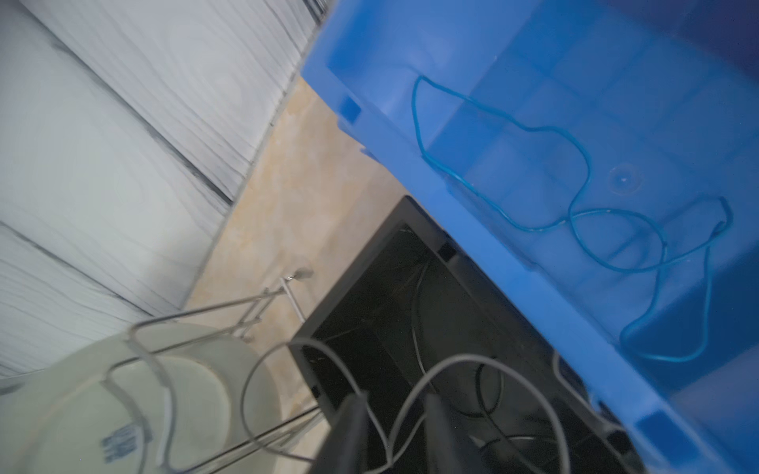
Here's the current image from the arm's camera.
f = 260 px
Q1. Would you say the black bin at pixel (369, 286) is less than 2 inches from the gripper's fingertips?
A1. nope

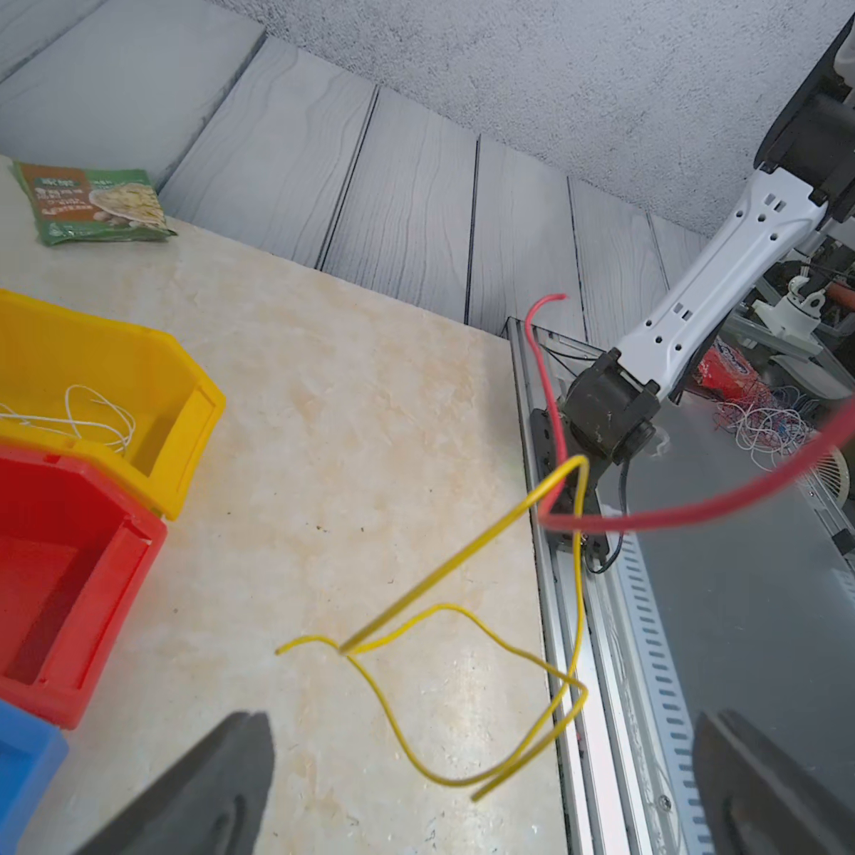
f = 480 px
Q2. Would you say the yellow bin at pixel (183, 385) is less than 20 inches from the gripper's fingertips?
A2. yep

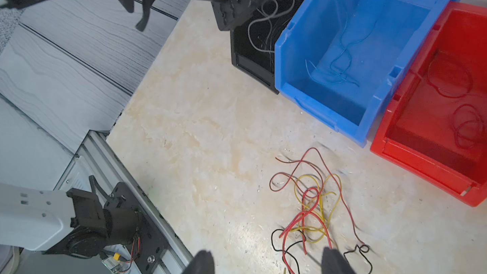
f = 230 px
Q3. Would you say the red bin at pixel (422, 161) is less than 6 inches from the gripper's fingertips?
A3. nope

